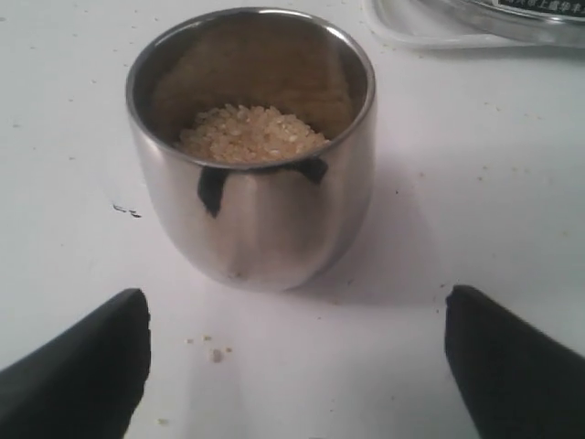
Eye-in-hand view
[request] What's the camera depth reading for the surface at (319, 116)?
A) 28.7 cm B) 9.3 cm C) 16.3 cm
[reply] C
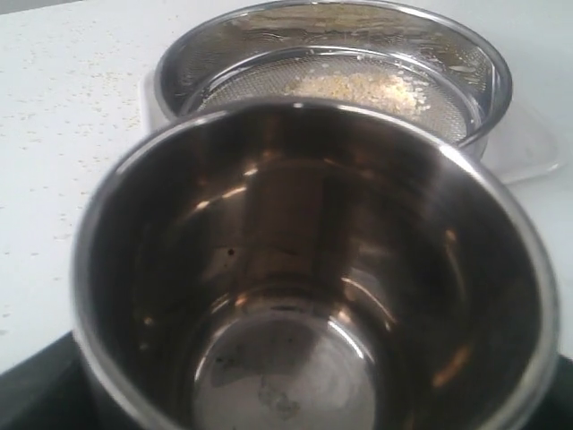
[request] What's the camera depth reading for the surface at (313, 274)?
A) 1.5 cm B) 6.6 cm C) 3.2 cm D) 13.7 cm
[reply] D
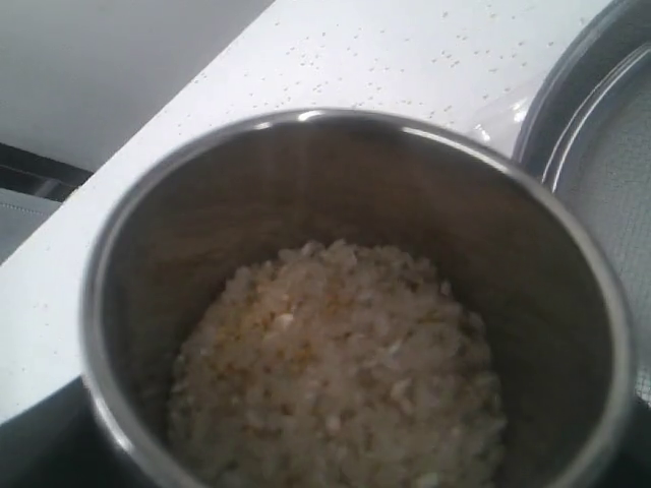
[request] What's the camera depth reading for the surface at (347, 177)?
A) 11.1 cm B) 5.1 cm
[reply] A
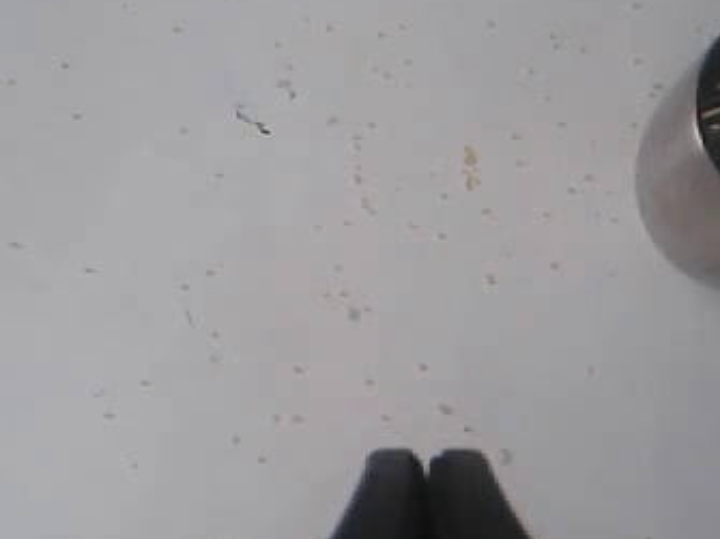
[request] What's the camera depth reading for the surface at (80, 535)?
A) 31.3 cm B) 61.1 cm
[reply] A
